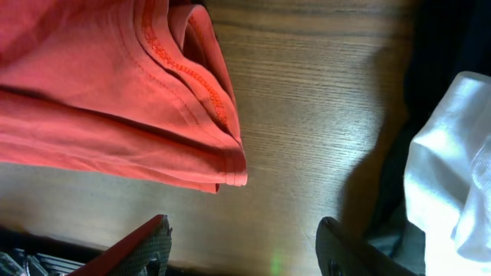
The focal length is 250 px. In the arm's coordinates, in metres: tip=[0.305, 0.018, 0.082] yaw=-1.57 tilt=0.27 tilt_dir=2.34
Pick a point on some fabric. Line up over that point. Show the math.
Fabric: pixel (118, 108)
Where the gripper would land: (270, 111)
Gap right in the picture ≈ -0.095 m
Gap up in the picture ≈ 0.007 m
Picture right, in the arm's axes = (cos(yaw), sin(yaw)) = (cos(-1.57), sin(-1.57)) = (0.001, -1.000)
Picture up, in the arm's axes = (-sin(yaw), cos(yaw)) = (1.000, 0.001)
Move = gap right · picture right + gap up · picture up = -0.095 · (0.001, -1.000) + 0.007 · (1.000, 0.001) = (0.007, 0.095) m
New position = tip + move = (0.305, 0.018) + (0.007, 0.095) = (0.312, 0.113) m
Distance to move = √(0.007² + 0.095²) = 0.095 m
Lined up already (within 0.02 m)? 0.095 ≥ 0.02, so no
